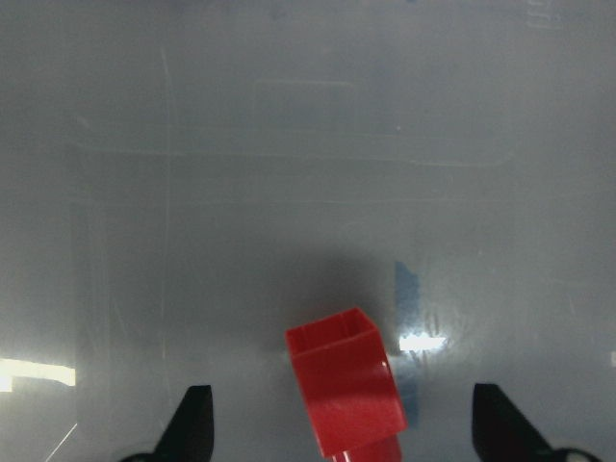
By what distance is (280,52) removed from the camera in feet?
0.59

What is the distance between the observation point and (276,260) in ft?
0.60

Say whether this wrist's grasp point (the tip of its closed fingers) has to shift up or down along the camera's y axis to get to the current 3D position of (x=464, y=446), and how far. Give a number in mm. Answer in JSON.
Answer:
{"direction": "down", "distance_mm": 38}

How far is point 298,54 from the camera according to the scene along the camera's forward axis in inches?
7.08

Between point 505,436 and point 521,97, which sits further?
point 521,97

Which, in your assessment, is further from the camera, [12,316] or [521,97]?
[521,97]

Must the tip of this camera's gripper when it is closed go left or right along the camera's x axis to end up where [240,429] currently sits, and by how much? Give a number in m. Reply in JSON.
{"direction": "left", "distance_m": 0.042}

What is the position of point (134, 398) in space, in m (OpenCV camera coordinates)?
(-0.071, 0.068, 0.178)

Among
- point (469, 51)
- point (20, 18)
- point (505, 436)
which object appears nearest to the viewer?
point (505, 436)

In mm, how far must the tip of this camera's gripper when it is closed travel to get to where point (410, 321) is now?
48

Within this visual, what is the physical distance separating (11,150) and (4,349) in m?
0.08

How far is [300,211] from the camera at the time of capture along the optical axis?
0.18 metres

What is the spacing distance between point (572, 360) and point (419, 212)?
3.94 inches

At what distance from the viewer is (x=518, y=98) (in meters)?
0.19

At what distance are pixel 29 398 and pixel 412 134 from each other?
0.19 m

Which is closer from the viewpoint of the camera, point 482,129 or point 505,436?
point 505,436

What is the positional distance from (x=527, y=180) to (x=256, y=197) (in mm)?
118

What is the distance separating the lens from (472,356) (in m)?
0.20

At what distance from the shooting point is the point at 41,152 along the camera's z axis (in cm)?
16.9

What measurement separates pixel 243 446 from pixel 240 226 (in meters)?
0.09

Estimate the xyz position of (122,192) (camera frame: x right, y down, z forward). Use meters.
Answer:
(-0.074, -0.015, 0.174)

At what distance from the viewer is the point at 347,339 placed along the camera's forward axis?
0.494 ft

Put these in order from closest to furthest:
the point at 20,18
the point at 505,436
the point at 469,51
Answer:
1. the point at 505,436
2. the point at 20,18
3. the point at 469,51

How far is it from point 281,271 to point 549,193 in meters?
0.12

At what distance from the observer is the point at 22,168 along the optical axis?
0.553 ft

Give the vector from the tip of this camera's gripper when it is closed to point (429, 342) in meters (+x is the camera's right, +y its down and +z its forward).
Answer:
(0.039, -0.010, 0.033)

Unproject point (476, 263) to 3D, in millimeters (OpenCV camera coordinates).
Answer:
(72, 14, 194)
